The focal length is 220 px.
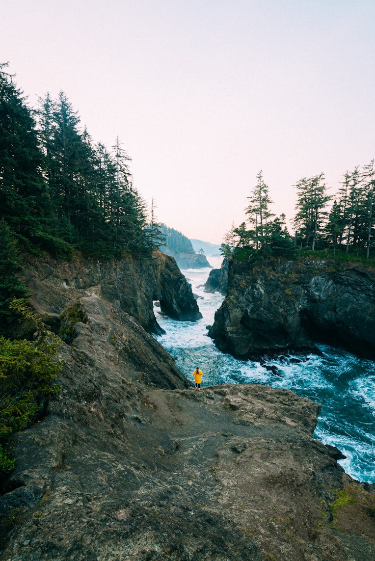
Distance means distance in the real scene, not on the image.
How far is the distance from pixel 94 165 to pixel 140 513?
120 ft

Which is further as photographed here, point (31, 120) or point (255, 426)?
point (31, 120)

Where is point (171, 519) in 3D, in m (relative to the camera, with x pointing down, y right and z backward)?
(4.72, -0.31, -4.40)

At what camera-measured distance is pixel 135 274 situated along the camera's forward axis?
108ft

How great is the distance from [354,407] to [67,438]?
84.6 feet

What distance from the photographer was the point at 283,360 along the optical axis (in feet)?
99.3

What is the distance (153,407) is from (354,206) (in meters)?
37.6

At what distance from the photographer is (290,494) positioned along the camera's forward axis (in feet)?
23.4

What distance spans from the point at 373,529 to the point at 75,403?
9.34 meters

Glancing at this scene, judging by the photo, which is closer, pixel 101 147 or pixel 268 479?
pixel 268 479

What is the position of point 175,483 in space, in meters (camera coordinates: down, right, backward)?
(6.06, -0.34, -6.65)

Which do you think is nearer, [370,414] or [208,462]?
[208,462]

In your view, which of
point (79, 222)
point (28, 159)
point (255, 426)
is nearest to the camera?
point (255, 426)

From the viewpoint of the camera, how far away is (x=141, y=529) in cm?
375

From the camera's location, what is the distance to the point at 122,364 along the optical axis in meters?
13.5

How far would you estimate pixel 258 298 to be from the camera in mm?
32107

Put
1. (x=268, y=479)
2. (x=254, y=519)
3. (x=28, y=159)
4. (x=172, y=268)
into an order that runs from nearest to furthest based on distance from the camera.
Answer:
(x=254, y=519) → (x=268, y=479) → (x=28, y=159) → (x=172, y=268)

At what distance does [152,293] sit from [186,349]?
13.7 m

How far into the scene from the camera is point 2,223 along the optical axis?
46.5 ft

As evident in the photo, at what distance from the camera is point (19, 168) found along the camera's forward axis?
1857cm

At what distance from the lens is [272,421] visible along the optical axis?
11.7m

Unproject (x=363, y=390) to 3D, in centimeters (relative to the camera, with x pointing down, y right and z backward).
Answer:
(1164, 1860, -2330)

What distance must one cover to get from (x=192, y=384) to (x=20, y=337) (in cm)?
1484
